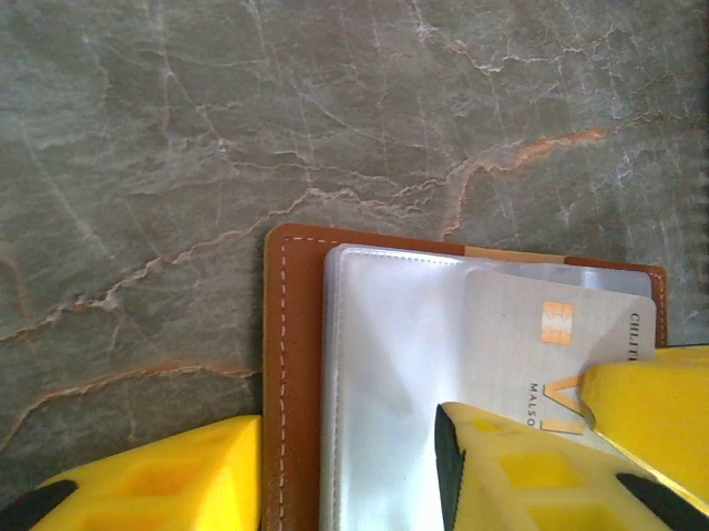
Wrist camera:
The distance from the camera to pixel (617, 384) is 11 cm.
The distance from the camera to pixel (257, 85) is 10 cm.
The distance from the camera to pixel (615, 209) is 17 cm.
